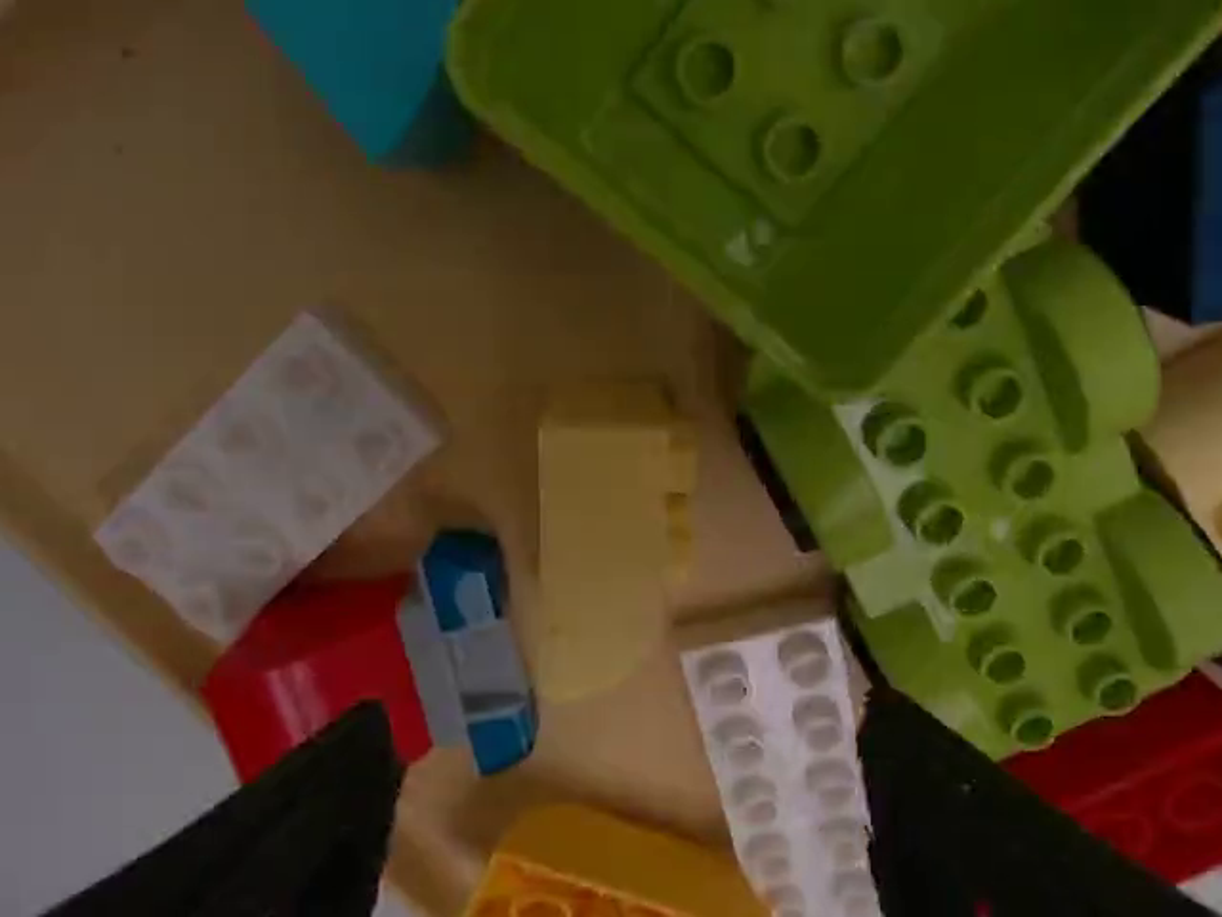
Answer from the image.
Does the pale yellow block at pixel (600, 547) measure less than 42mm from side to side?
Yep

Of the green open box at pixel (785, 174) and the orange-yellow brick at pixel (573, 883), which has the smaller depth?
The green open box

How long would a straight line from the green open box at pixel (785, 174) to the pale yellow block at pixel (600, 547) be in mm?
Roughly 62mm

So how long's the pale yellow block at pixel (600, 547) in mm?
Roughly 52mm

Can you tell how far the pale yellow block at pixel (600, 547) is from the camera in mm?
Roughly 118mm

